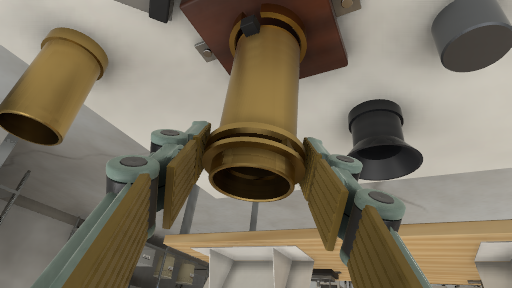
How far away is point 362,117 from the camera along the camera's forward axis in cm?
35.1

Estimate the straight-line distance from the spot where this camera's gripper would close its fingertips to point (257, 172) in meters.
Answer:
0.030

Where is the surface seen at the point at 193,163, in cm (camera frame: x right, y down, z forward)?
(-3.6, 1.1, 16.8)

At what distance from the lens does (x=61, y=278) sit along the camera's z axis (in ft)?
0.205

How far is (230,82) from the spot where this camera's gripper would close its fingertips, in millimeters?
67

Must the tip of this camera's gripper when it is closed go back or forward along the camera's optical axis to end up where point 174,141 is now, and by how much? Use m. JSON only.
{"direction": "back", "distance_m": 0.036}

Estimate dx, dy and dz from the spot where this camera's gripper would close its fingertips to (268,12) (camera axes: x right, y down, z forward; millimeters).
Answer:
(11, -118, 38)

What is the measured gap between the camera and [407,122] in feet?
1.245

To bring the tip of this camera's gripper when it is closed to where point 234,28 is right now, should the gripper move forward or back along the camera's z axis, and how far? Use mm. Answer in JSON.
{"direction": "forward", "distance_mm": 54}

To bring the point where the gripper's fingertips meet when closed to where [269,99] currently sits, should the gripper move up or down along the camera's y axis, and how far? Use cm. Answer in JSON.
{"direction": "up", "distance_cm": 4.1}

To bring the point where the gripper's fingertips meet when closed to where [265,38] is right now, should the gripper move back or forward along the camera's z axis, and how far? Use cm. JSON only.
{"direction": "forward", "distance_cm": 3.2}

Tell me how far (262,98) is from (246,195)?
0.072 meters

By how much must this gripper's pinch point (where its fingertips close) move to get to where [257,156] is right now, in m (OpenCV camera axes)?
(0.002, -0.004, -0.026)

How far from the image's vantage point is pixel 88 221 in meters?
0.096

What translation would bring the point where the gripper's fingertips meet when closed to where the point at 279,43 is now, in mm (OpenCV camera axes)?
(19, -90, 31)

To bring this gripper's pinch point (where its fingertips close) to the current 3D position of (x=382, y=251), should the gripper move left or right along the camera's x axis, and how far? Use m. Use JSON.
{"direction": "right", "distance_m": 0.042}

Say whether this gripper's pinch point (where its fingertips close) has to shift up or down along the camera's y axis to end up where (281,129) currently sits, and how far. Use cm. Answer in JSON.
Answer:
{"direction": "up", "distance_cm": 2.0}

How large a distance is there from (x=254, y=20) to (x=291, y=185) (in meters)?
0.133

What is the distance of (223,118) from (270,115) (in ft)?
0.114

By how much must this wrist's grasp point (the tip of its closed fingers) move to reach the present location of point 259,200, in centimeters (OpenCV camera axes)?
(0.4, 3.0, 1.5)
